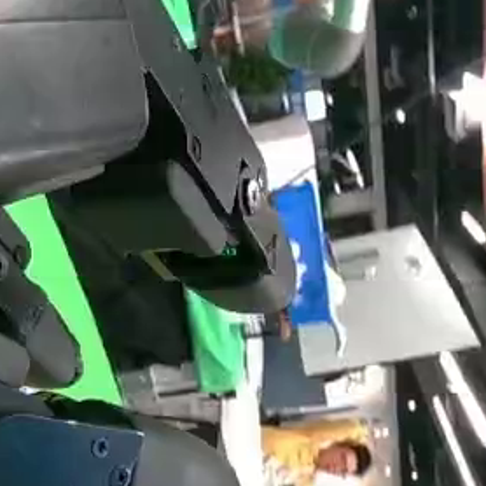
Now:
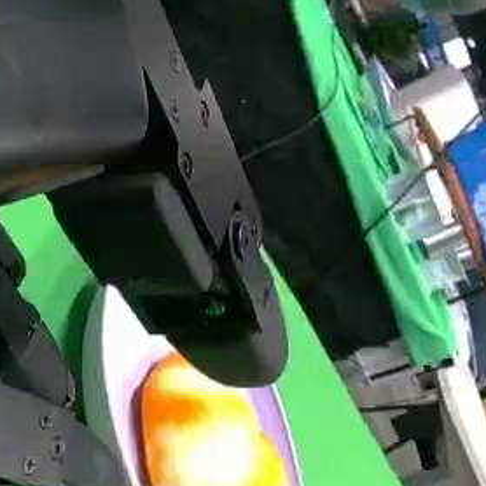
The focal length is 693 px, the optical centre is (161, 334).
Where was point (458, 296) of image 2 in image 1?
[258, 333]
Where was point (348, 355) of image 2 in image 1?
[140, 369]
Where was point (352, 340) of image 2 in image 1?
[146, 355]
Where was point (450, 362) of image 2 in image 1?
[232, 395]
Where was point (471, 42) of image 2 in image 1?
[329, 98]
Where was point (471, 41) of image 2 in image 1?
[329, 97]
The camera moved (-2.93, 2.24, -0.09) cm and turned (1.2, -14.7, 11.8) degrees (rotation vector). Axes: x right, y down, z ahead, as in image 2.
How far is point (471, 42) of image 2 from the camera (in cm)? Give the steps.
Same point in image 1: (329, 98)
Lens distortion: too large to triangulate
Estimated depth ≈ 581.1 cm
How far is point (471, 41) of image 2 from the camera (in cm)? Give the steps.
Same point in image 1: (329, 97)
Lens distortion: too large to triangulate
Estimated depth ≈ 581.1 cm
